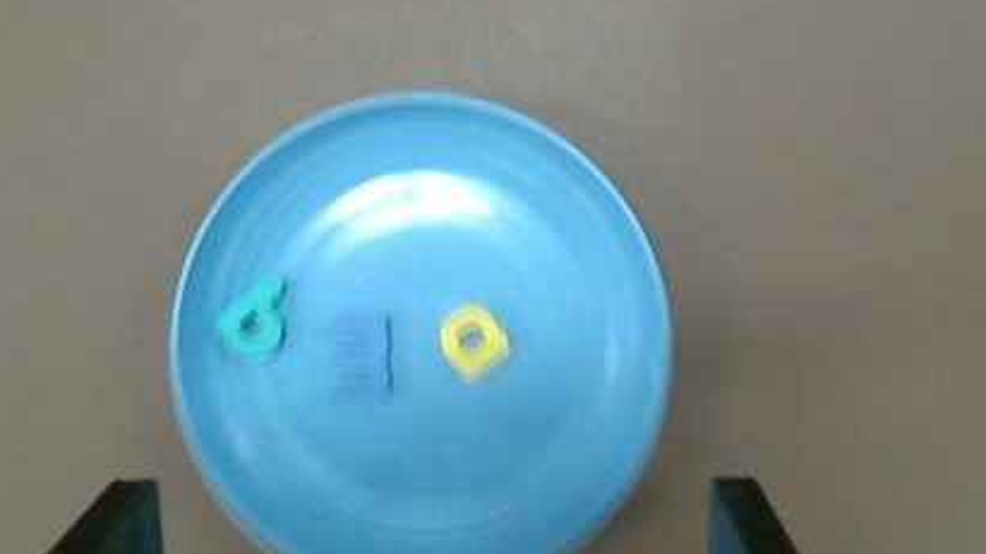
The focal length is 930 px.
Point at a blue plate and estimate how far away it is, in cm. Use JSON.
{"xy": [423, 329], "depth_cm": 38.5}
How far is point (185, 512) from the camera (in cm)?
38.9
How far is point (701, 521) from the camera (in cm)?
38.6
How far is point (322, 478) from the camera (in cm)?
38.0
